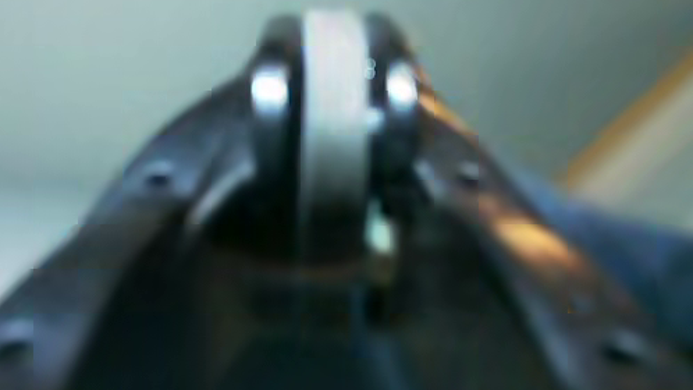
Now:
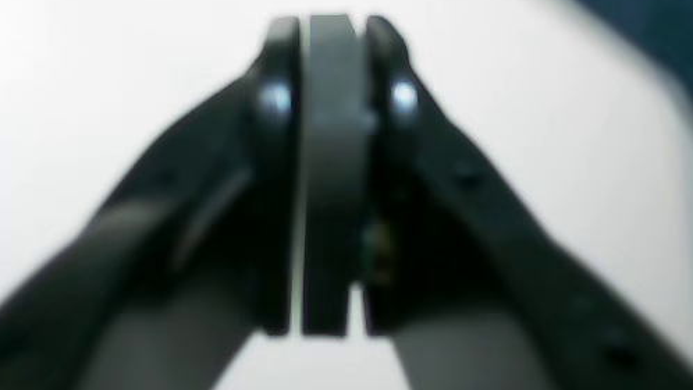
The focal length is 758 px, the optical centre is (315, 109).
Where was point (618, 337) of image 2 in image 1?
on the gripper
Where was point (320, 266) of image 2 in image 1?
on the gripper
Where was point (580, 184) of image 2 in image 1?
out of view
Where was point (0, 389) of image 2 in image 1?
on the gripper
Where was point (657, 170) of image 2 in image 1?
out of view
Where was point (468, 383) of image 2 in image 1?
on the gripper
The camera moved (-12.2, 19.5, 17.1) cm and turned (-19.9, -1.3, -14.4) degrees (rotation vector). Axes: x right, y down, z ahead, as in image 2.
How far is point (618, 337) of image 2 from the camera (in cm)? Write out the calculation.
Same point in image 1: it moves with the camera, so can't triangulate
Depth ≈ 6.5 cm
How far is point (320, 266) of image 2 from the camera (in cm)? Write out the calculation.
Same point in image 1: it moves with the camera, so can't triangulate
Depth ≈ 10.1 cm
